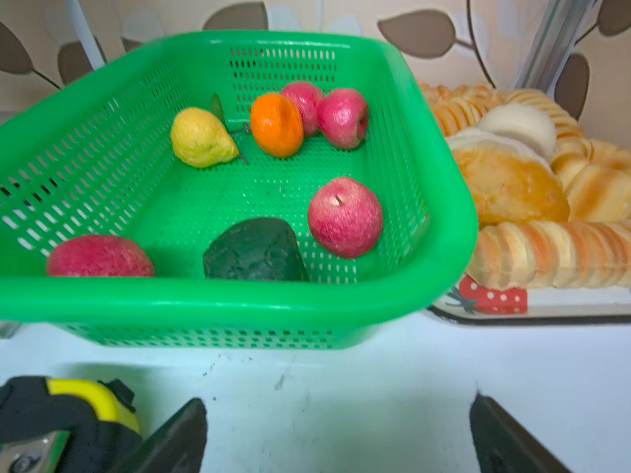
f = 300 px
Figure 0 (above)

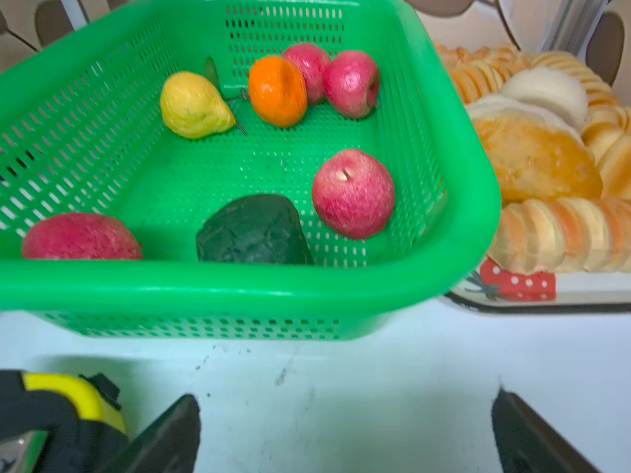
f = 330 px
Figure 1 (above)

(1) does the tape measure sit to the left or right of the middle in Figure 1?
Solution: left
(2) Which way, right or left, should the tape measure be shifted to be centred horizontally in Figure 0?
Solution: right
